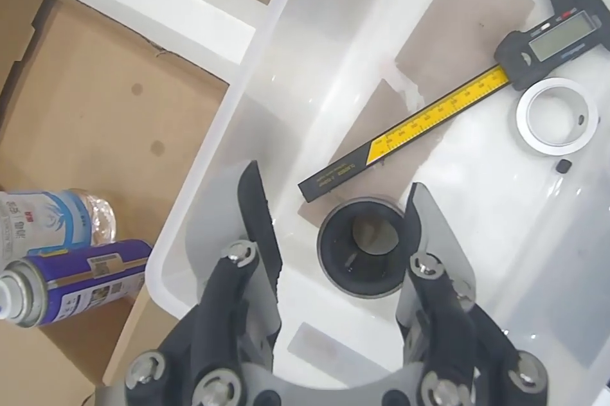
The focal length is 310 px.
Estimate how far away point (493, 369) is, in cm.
7.2
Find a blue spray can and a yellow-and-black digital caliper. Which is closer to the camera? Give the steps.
Blue spray can: pixel (67, 275), depth ≈ 18.3 cm
Yellow-and-black digital caliper: pixel (439, 107), depth ≈ 20.6 cm
Depths: 18.3 < 20.6
Answer: blue spray can
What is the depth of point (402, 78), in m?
0.218
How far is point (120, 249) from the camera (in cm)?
22.9
